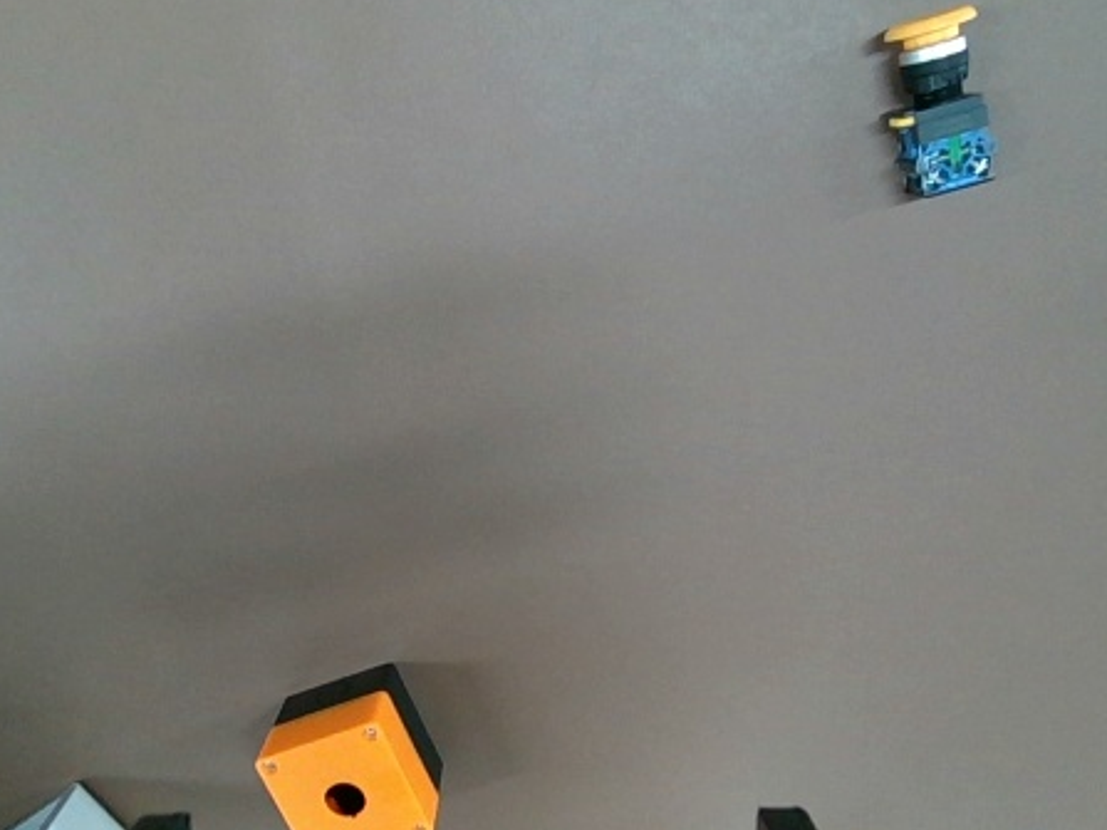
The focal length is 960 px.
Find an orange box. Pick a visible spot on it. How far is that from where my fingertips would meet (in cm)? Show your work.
Where the fingertips would meet: pixel (474, 828), depth ≈ 16.4 cm
Orange box: pixel (347, 761), depth ≈ 50.1 cm
Forward = object depth − fingertip depth = 50.1 − 16.4 = 33.7 cm
Right of the fingertips ≈ -8.9 cm
Down from the fingertips ≈ 8.8 cm
Straight-line distance = √(forward² + right² + down²) = √(33.7² + (-8.9)² + 8.8²) = 35.9 cm
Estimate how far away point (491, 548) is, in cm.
52.9
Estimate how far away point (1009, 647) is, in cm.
54.6
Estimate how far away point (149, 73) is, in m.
0.45
